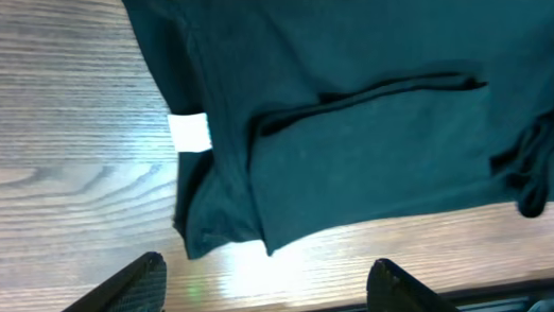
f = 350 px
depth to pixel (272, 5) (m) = 0.177
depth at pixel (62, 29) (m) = 0.167
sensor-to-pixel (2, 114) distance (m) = 0.184
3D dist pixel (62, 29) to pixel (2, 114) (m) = 0.062
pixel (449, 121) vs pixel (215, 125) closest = pixel (215, 125)
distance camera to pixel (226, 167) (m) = 0.214
